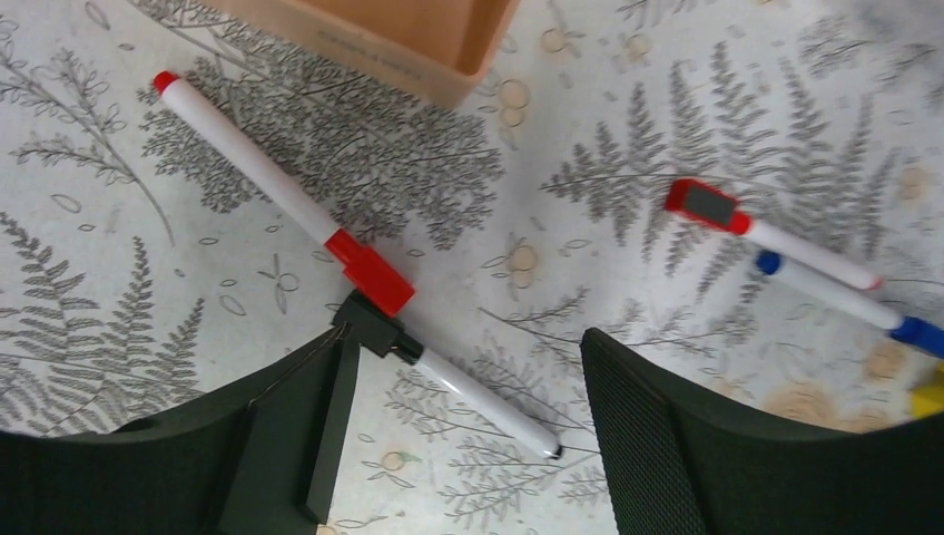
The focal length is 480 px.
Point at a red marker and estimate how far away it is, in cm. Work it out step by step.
Position in the image: (375, 278)
Edge pixels: (157, 74), (404, 305)
Span in the image = sqrt((404 - 157)^2 + (305 - 74)^2) = 338 px
Real span: about 10.5 cm
Depth = focal length * real span / span in the image = 480 * 10.5 / 338 = 14.9 cm
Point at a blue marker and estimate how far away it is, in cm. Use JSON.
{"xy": [910, 329], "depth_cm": 20.8}
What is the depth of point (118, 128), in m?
0.153
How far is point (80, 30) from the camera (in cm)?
14.7
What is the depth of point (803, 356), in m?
0.212
